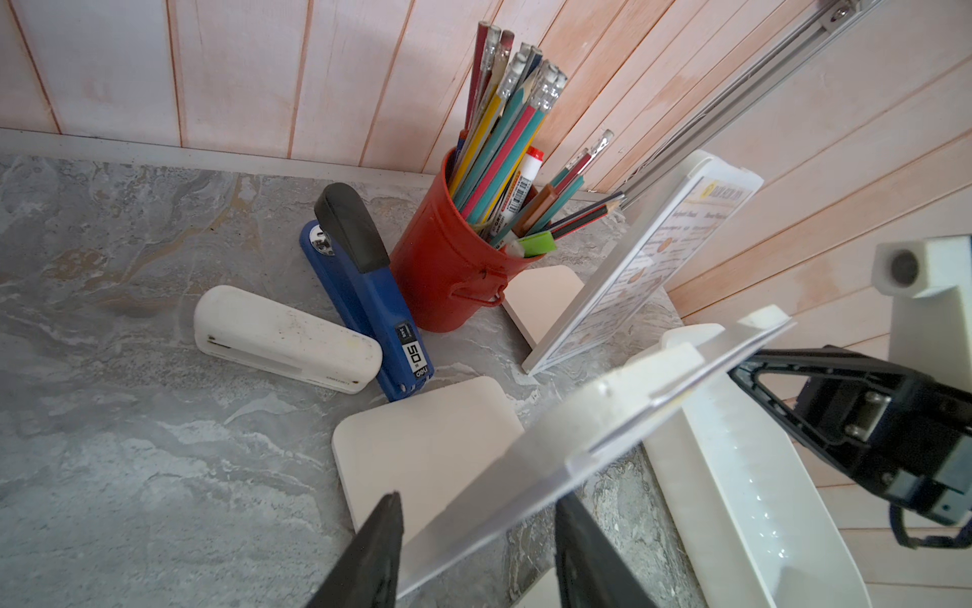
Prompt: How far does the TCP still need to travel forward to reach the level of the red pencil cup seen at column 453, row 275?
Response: roughly 15.9 centimetres

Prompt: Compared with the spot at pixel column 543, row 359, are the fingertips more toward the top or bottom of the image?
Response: bottom

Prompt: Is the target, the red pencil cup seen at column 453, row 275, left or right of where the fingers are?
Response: left

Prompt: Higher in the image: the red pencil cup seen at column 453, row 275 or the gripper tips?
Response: the red pencil cup seen at column 453, row 275

